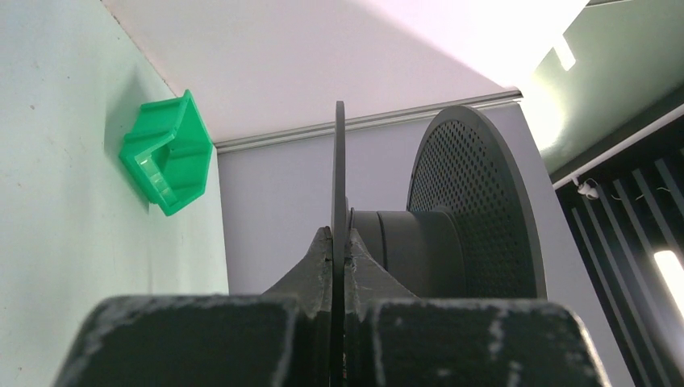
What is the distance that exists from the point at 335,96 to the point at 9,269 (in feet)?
2.443

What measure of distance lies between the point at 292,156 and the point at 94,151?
62.6cm

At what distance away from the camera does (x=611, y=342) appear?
2.766ft

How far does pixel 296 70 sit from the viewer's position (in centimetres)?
78.9

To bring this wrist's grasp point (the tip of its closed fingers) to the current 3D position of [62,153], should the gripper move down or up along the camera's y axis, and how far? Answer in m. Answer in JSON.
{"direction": "up", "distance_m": 0.063}

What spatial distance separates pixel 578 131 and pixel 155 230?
1865 millimetres

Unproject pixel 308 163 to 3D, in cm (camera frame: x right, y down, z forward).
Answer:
(-10.6, -9.1, 102.7)

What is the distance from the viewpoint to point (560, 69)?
114.6cm

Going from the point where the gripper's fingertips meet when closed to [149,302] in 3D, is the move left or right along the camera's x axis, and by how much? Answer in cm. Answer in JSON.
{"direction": "left", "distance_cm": 1.8}

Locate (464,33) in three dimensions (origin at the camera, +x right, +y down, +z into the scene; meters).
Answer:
(0.270, -0.361, 0.776)

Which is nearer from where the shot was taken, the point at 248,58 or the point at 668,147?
the point at 248,58

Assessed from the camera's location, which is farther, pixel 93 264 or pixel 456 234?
pixel 93 264

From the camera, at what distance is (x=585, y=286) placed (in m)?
0.887

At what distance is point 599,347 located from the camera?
83.7cm

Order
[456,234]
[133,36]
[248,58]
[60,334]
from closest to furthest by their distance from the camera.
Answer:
[456,234] < [60,334] < [133,36] < [248,58]

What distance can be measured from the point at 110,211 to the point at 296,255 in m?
0.542

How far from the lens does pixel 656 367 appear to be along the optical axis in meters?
2.047

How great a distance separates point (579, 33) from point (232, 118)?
1008 mm

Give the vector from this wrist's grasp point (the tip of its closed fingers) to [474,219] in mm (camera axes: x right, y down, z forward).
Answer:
(62, -7, 10)

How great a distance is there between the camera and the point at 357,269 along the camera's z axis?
9.7 centimetres

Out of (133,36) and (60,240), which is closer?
(60,240)

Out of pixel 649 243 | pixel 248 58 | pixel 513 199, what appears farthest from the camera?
pixel 649 243

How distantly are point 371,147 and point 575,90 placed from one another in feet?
2.853

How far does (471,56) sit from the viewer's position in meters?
0.860

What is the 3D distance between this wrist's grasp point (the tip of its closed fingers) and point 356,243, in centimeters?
2.7

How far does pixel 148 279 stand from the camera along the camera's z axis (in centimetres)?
50.0

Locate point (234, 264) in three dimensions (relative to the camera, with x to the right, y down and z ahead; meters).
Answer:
(-0.294, 0.190, 0.925)
